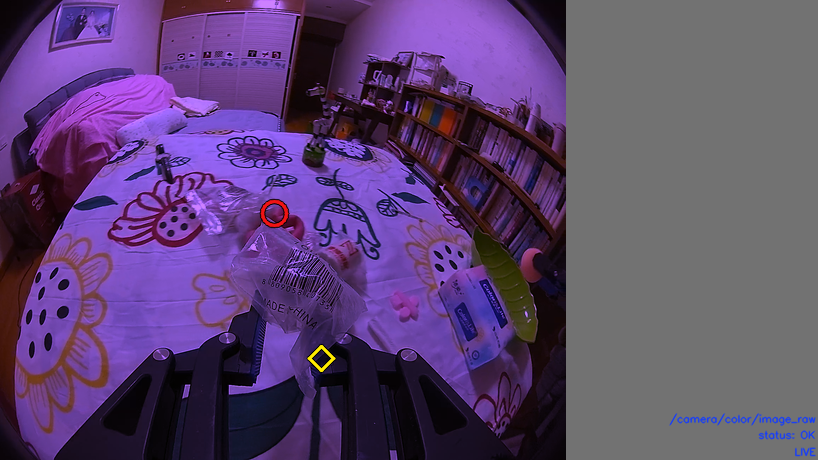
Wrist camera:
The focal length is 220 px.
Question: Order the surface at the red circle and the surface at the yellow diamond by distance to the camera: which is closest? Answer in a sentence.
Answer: It looks like the surface at the yellow diamond is nearer.

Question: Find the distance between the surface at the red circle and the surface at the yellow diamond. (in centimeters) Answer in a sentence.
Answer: That's roughly 18.0 centimeters.

